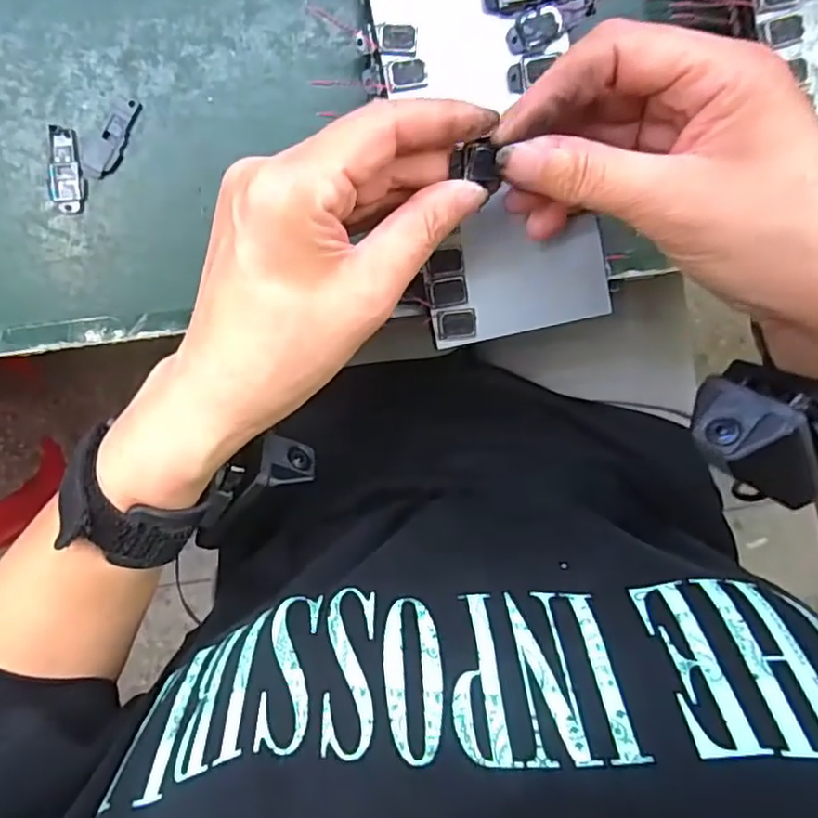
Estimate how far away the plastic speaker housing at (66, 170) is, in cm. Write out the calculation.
Endpoints: (62, 127), (69, 215)
Actual size ≈ 4.2 cm
Apparent size = √((69 - 62)² + (215 - 127)²) = 88 px
Focal length ≈ 630 px
Depth = focal length × actual size / apparent size = 630 × 4.2 / 88 = 30.1 cm
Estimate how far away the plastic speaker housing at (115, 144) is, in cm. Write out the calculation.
Endpoints: (137, 101), (86, 177)
Actual size ≈ 4.4 cm
Apparent size = √((137 - 86)² + (177 - 101)²) = 92 px
Depth = focal length × actual size / apparent size = 630 × 4.4 / 92 = 30.1 cm
